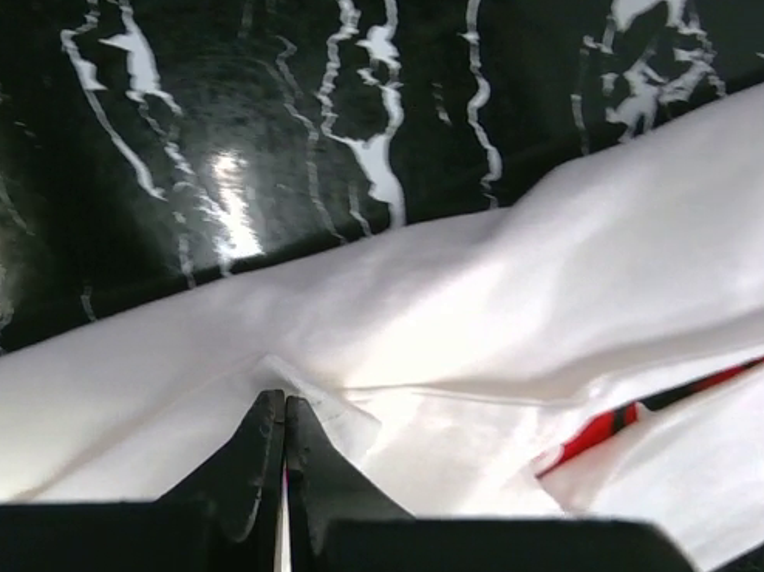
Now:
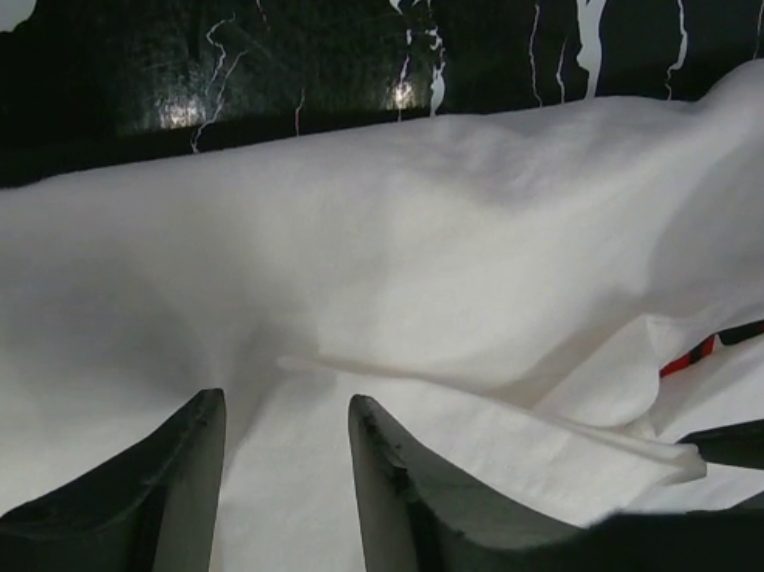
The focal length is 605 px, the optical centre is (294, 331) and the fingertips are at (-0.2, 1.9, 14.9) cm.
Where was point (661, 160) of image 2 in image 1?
[441, 295]
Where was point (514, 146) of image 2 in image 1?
[284, 304]
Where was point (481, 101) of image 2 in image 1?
[275, 251]
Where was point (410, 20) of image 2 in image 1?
[176, 204]
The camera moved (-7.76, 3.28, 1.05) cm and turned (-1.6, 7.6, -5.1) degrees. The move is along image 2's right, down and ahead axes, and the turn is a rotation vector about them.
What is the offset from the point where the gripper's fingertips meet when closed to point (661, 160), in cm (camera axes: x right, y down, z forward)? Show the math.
In image 1: (441, 295)
Lens distortion: small
With the camera's turn undone = (441, 295) rotated by (1.6, -7.6, 5.1) degrees = (362, 288)
Disparity in x = 362 - 661 = -299 px
Pixels from centre = 362 - 294 = 68 px
Depth = (focal length * move right - pixels from centre * move ahead) / disparity = (605 * (-7.76) - 68 * 1.05) / (-299) = (-4694.8 - 71.4) / (-299) = -4766.2 / (-299) = 15.9 cm
Right of the camera: about 9.8 cm
Down from the camera: about -4.6 cm
Offset = (right, down, depth) - fingertips = (9.8, -4.6, 15.9) - (-0.2, 1.9, 14.9) = (10.0, -6.5, 1.0) cm
If I closed now, would that point be between the fingertips? no
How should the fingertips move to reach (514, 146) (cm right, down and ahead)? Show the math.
In image 1: (284, 304)
Lens distortion: small
With the camera's turn undone = (284, 304) rotated by (1.6, -7.6, 5.1) degrees = (206, 282)
Disparity in x = 206 - 514 = -308 px
Pixels from centre = 206 - 294 = -88 px
Depth = (focal length * move right - pixels from centre * move ahead) / disparity = (605 * (-7.76) - (-88) * 1.05) / (-308) = (-4694.8 - (-92.4)) / (-308) = -4602.4 / (-308) = 14.9 cm
Right of the camera = (x - centre x) * depth / focal length = (514 - 294) * 14.9 / 605 = 5.4 cm
Down from the camera = (y - centre y) * depth / focal length = (146 - 331) * 14.9 / 605 = -4.6 cm
Offset = (right, down, depth) - fingertips = (5.4, -4.6, 14.9) - (-0.2, 1.9, 14.9) = (5.6, -6.5, 0.0) cm
If I closed now, would that point be between the fingertips? no
